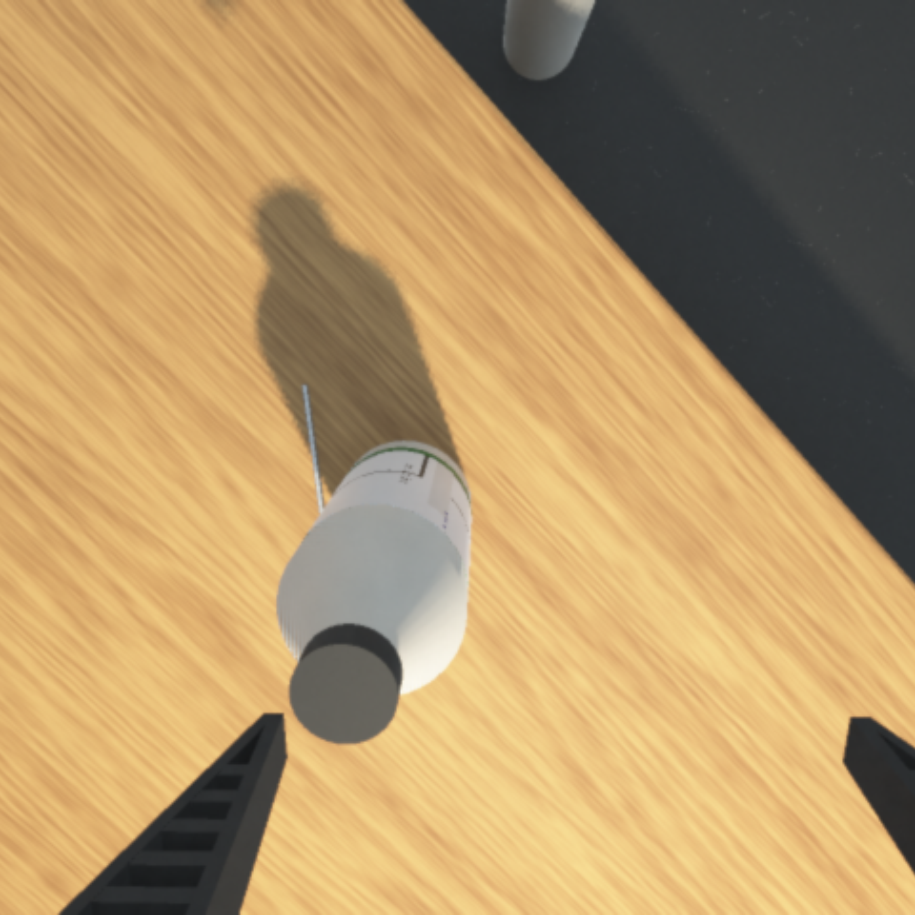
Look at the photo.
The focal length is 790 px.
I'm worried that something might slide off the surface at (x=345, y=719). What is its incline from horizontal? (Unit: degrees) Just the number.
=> 0
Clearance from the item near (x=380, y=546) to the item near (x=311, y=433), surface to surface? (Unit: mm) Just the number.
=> 8
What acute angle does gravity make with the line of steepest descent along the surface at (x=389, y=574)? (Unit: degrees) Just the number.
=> 28
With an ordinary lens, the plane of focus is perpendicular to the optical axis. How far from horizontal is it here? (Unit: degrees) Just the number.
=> 13
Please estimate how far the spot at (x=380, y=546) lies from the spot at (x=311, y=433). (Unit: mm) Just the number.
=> 143
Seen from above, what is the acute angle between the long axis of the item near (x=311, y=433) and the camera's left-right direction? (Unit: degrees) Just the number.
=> 85
